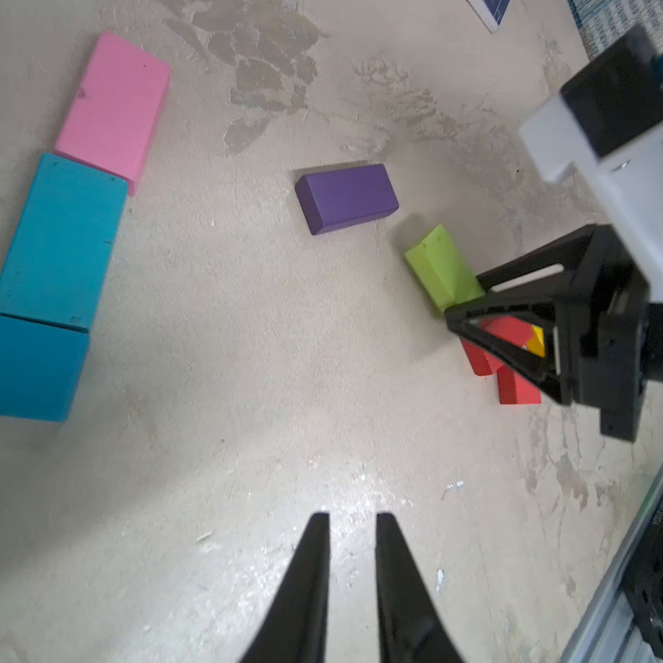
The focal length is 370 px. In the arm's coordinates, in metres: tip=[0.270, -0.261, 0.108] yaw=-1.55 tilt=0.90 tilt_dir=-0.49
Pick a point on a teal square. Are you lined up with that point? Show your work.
Teal square: at (23, 368)
Where the gripper would land if it went straight down: (257, 492)
Offset right in the picture ≈ -0.087 m
Offset up in the picture ≈ 0.043 m
Picture right, in the arm's axes = (cos(yaw), sin(yaw)) = (cos(-1.55), sin(-1.55)) = (0.021, -1.000)
Picture up, in the arm's axes = (-sin(yaw), cos(yaw)) = (1.000, 0.021)
Move = offset right * picture right + offset up * picture up = -0.087 * (0.021, -1.000) + 0.043 * (1.000, 0.021) = (0.041, 0.088) m
Target = tip + move = (0.270, -0.261) + (0.041, 0.088) = (0.311, -0.173) m
Length of the move = sqrt(0.041^2 + 0.088^2) = 0.097 m
Lined up (within 0.02 m)? 0.097 >= 0.02, so no
